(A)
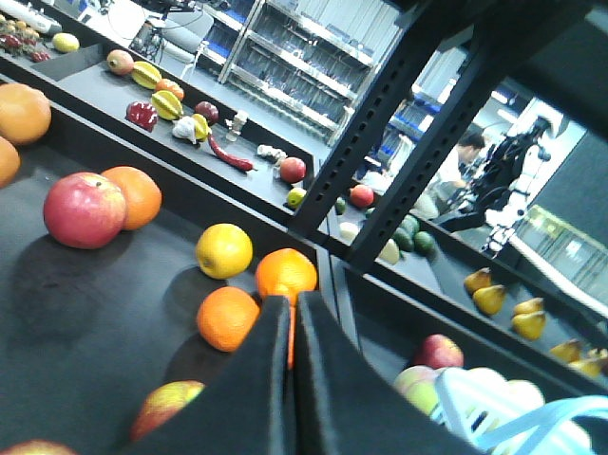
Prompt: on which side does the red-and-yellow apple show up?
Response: Left.

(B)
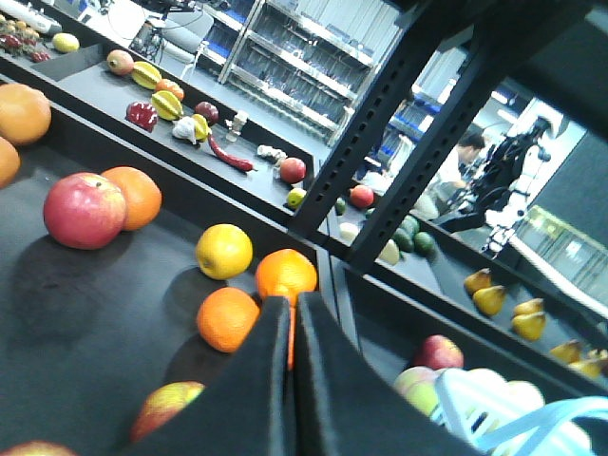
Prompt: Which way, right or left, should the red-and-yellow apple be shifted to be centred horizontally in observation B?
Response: Right.

